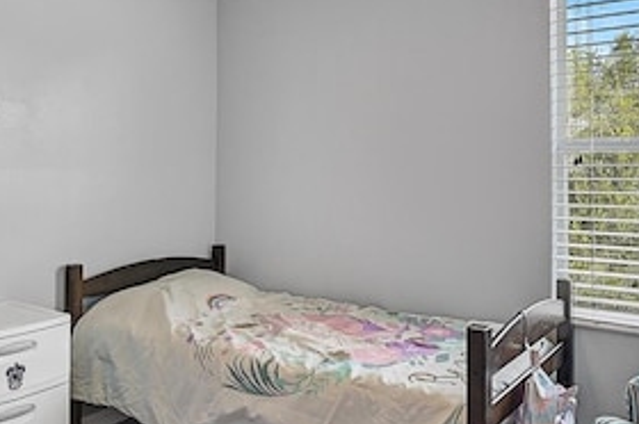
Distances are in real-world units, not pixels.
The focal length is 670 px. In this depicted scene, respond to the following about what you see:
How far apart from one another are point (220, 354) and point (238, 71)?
192cm

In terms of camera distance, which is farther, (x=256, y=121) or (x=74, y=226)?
(x=256, y=121)

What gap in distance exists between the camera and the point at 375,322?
317 centimetres

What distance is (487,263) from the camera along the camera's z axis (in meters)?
3.17

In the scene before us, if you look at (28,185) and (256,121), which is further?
(256,121)

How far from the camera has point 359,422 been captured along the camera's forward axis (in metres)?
2.34

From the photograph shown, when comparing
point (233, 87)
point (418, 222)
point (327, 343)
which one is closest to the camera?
point (327, 343)

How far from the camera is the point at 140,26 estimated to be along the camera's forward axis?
11.5ft

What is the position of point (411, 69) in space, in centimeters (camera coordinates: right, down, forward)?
(46, -72, 333)

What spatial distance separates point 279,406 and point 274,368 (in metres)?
0.14

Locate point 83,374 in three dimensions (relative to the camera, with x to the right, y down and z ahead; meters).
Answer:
(-1.11, 0.75, 3.11)

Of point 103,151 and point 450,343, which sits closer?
point 450,343

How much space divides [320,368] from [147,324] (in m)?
0.93

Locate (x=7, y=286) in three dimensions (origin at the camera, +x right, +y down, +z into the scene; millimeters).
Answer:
(-1415, 332, 2972)

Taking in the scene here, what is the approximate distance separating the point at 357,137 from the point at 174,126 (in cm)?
107

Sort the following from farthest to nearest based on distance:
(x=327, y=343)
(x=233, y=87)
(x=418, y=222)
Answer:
(x=233, y=87), (x=418, y=222), (x=327, y=343)

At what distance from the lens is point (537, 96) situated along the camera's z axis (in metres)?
2.98

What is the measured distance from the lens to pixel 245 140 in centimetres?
397

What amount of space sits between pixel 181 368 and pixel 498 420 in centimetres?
127

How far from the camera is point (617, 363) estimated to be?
2.86 m

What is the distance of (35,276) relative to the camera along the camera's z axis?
10.1 feet

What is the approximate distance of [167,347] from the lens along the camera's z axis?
9.39 ft

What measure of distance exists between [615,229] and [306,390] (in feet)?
4.83
